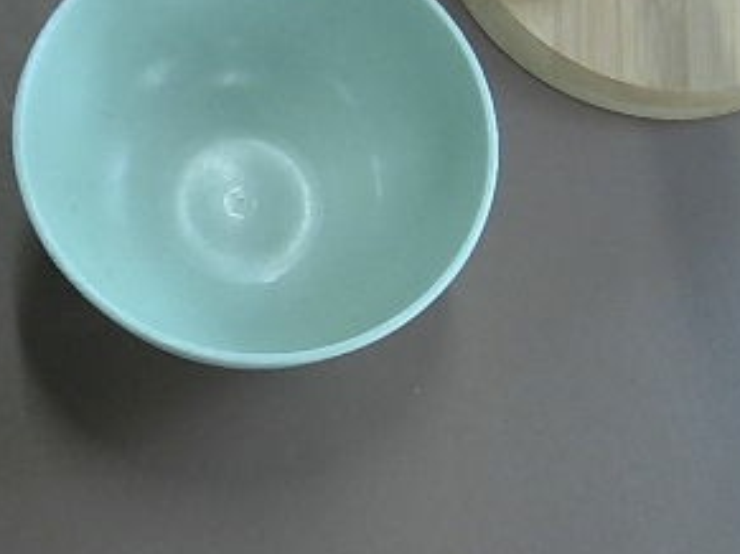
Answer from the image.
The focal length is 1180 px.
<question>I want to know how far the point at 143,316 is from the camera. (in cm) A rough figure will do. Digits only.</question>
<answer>31</answer>
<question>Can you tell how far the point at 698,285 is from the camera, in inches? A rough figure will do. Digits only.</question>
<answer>16</answer>
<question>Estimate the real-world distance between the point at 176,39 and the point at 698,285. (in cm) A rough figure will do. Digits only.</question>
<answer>18</answer>
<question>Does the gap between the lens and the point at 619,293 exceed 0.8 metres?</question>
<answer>no</answer>
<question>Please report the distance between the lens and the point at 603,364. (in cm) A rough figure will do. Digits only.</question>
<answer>38</answer>
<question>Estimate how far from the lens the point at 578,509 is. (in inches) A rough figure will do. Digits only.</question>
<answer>14</answer>
